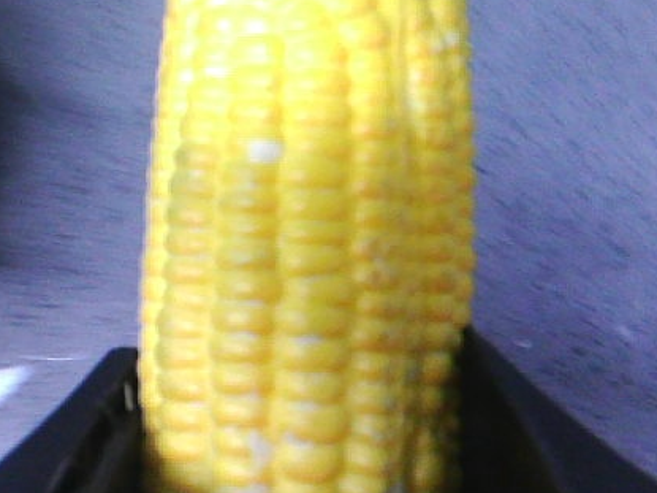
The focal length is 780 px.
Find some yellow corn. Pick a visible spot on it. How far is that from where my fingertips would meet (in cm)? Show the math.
Where the fingertips would meet: pixel (303, 403), depth ~ 11.7 cm
Yellow corn: pixel (307, 256), depth ~ 9.3 cm
Ahead = object depth - fingertip depth = 9.3 - 11.7 = -2.4 cm
Right of the fingertips ~ 0.0 cm
Down from the fingertips ~ -2.4 cm
Straight-line distance = sqrt(ahead**2 + right**2 + down**2) = sqrt((-2.4)**2 + 0.0**2 + (-2.4)**2) = 3.4 cm
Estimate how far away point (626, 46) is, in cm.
33.4
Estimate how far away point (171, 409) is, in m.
0.095
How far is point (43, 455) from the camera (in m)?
0.084
